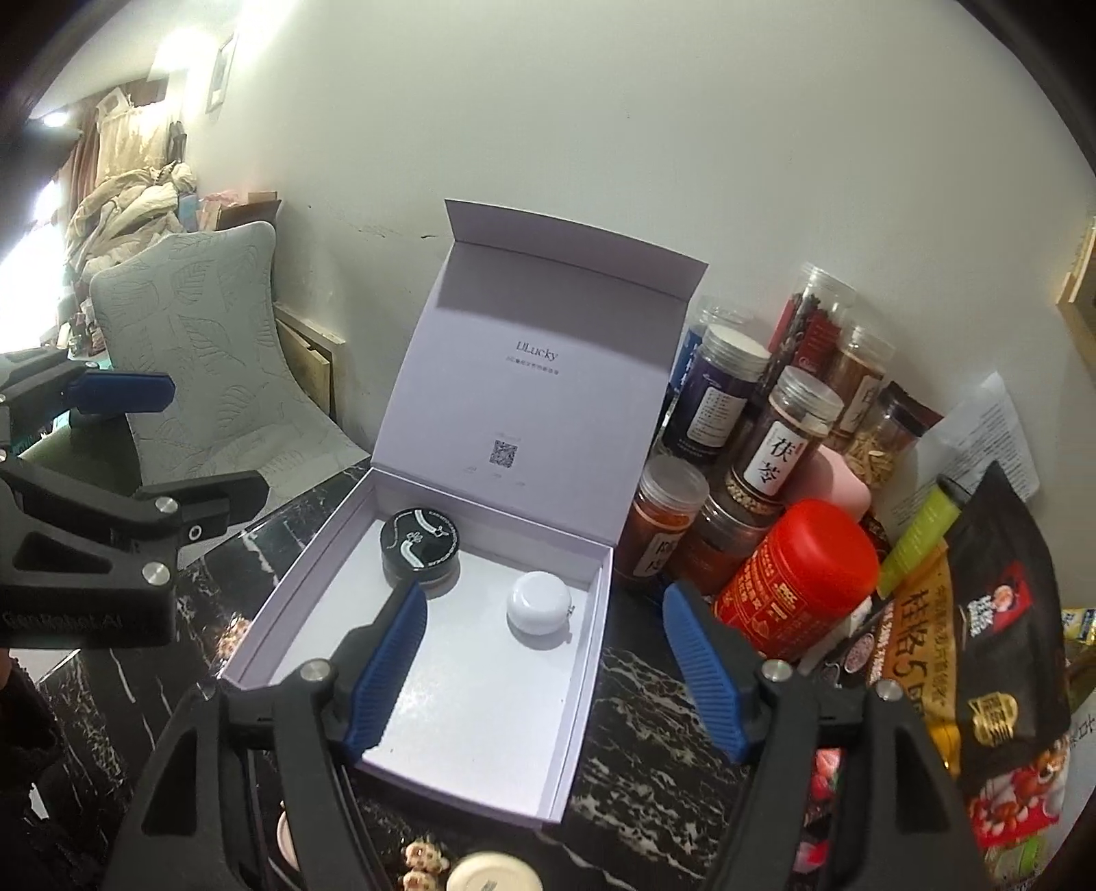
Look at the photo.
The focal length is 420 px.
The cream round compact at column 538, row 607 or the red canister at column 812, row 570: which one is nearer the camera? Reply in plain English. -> In this photo, of the cream round compact at column 538, row 607 and the red canister at column 812, row 570, the one closer to the camera is the red canister.
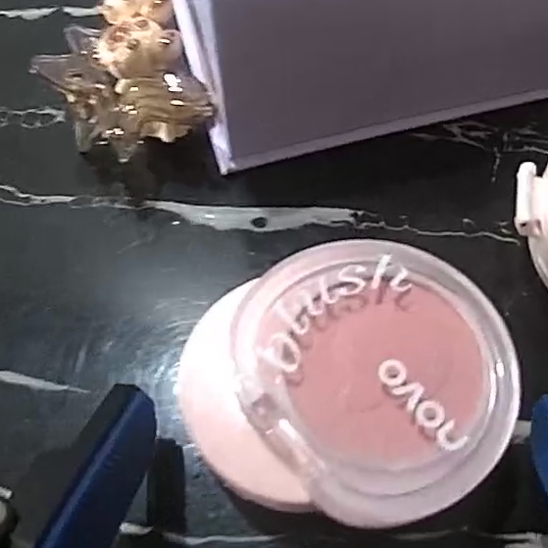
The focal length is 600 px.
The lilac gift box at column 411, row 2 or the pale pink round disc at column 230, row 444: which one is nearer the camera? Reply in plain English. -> In this photo, of the lilac gift box at column 411, row 2 and the pale pink round disc at column 230, row 444, the one closer to the camera is the pale pink round disc.
